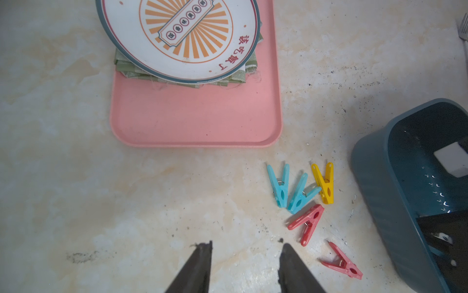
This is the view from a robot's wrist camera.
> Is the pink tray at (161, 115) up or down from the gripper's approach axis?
In the tool frame, the vertical direction toward the pink tray at (161, 115) is up.
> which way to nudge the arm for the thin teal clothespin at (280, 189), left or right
Should be right.
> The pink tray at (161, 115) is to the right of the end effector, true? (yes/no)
no
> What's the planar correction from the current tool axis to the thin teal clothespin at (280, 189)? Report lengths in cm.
Move 5.4 centimetres to the right and 4.8 centimetres down.
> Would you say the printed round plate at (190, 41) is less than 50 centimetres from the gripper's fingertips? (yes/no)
yes
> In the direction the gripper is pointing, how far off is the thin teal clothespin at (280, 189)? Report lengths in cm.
Something like 10.9 centimetres.
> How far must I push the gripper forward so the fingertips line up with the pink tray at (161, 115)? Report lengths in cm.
Still 15.1 centimetres.
